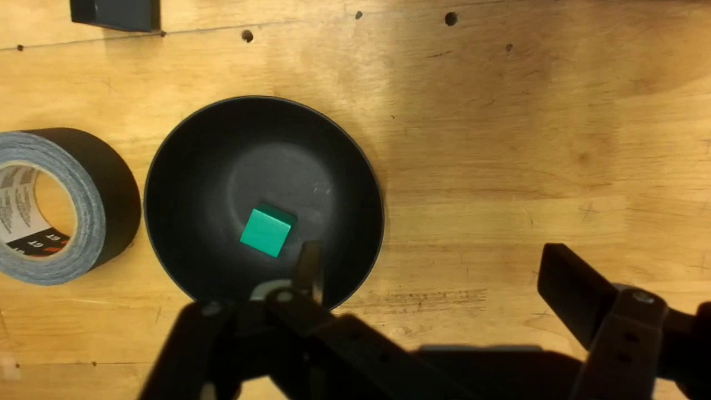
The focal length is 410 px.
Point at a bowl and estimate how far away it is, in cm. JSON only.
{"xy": [258, 151], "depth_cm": 34.1}
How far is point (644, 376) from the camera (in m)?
0.079
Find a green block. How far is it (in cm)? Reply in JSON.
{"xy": [270, 223], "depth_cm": 33.1}
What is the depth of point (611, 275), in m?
0.345
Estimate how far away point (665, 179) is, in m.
0.322
